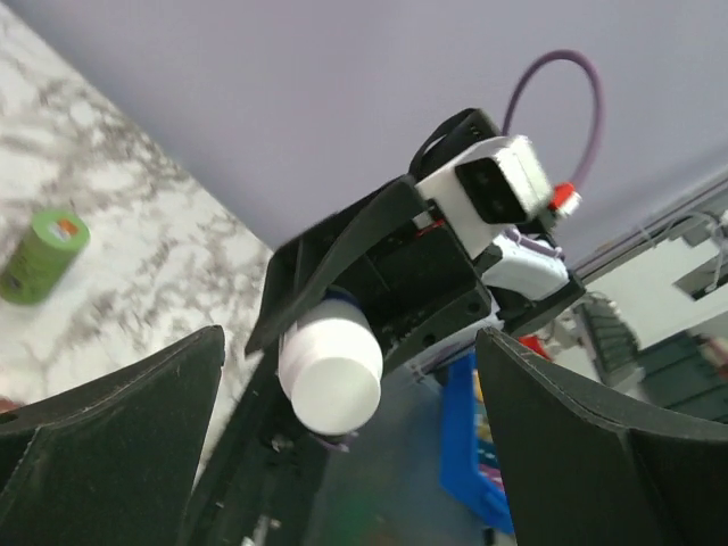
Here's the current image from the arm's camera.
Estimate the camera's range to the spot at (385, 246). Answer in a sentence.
The spot at (385, 246) appears at a camera distance of 10.7 inches.
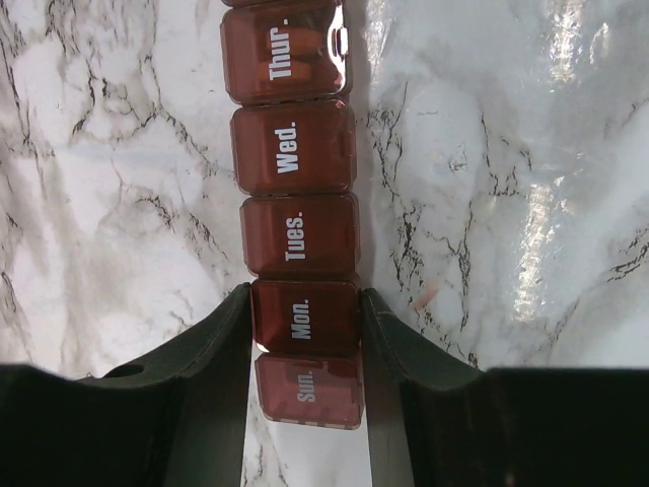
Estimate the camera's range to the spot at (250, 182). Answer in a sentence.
The spot at (250, 182) appears at a camera distance of 5.2 inches.
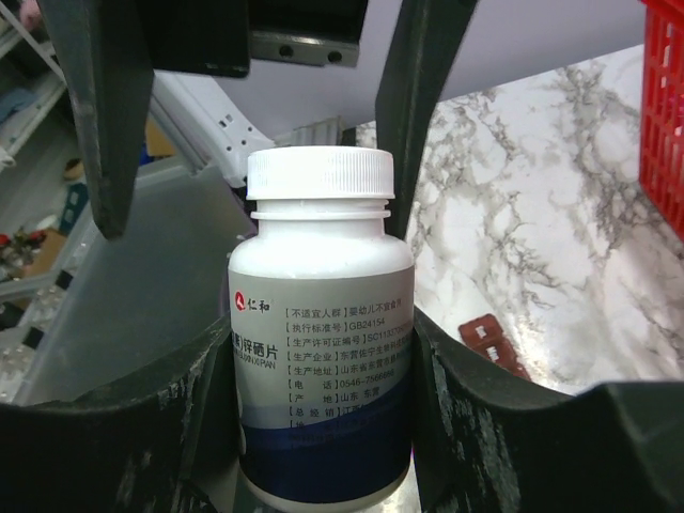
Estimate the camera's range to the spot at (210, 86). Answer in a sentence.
The spot at (210, 86) appears at a camera distance of 17.9 inches.
